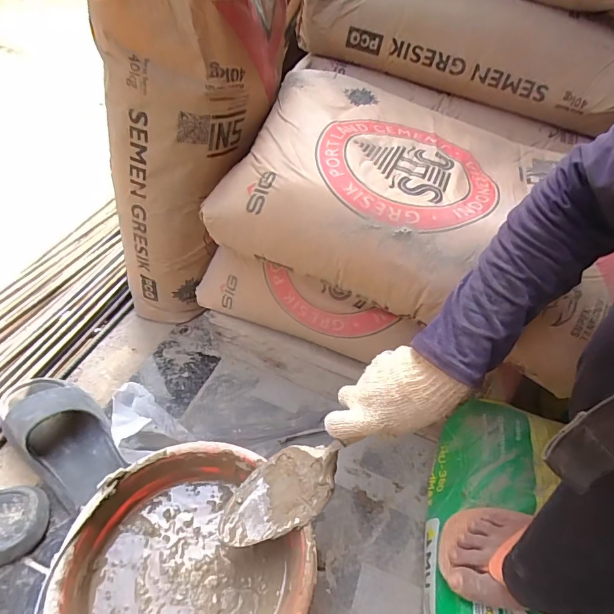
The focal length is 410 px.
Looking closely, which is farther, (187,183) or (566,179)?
(187,183)

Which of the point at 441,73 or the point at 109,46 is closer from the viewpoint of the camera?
the point at 109,46

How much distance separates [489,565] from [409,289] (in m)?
0.310

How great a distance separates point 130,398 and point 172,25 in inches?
20.66

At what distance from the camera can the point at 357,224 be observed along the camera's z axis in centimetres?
49.3

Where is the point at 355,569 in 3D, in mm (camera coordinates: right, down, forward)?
(65, 354, 549)

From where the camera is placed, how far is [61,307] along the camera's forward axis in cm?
77.5

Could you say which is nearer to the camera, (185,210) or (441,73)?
(185,210)

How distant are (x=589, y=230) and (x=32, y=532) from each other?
71.2 centimetres

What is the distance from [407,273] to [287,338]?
0.852 feet

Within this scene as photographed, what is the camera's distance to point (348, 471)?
2.095 feet

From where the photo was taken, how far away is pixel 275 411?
0.697m

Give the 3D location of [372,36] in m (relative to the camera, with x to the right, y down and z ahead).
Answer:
(0.112, -0.463, 0.717)

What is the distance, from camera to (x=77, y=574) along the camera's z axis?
0.388 meters

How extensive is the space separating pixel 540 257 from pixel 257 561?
0.428 metres

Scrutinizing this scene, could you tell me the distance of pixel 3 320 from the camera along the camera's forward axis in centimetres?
74.8

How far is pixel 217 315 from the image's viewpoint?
708 mm

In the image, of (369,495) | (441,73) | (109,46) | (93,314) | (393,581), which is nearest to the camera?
(109,46)

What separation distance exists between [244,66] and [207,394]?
1.637 ft

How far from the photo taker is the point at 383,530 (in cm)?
58.7

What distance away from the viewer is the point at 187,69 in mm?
507

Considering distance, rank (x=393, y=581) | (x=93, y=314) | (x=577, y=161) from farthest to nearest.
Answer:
1. (x=93, y=314)
2. (x=393, y=581)
3. (x=577, y=161)

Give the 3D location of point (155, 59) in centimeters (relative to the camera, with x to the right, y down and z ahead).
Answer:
(-18.2, -29.8, 50.3)
